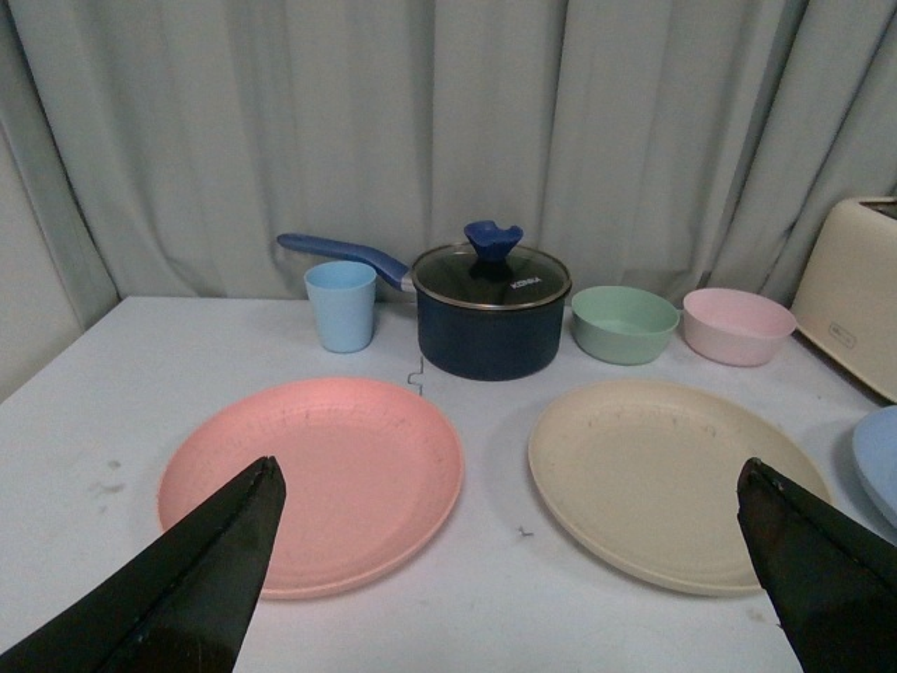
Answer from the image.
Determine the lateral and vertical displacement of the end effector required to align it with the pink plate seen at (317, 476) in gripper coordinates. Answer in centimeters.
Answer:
Left by 11.4 centimeters, down by 24.7 centimeters.
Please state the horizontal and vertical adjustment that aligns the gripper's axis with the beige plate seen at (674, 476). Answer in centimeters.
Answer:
Right by 17.6 centimeters, down by 25.0 centimeters.
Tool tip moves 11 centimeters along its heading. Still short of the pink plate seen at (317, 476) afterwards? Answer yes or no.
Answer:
Yes.
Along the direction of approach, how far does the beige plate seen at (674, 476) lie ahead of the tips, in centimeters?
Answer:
About 26.3 centimeters.
